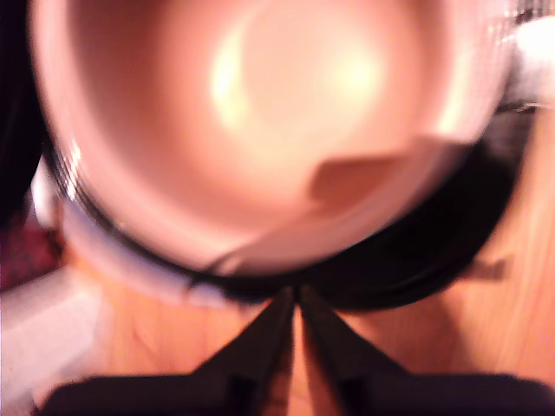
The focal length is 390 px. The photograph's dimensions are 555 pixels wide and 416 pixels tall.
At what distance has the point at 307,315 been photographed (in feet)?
0.354

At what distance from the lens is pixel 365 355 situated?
8.5 cm

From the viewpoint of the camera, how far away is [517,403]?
0.169ft

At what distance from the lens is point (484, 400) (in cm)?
5.2

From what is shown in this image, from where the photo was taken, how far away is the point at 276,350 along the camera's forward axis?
0.301 feet

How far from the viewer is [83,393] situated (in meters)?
0.057

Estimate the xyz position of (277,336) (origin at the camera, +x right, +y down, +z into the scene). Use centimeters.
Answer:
(-0.1, 3.2, 9.6)

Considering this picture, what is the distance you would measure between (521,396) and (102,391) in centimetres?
5.8

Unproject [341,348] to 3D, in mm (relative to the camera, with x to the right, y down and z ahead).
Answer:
(14, 32, 89)

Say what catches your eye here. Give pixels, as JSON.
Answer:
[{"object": "pot", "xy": [261, 113]}]

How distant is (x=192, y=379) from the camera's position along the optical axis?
5.9cm

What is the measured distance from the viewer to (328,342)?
92 mm
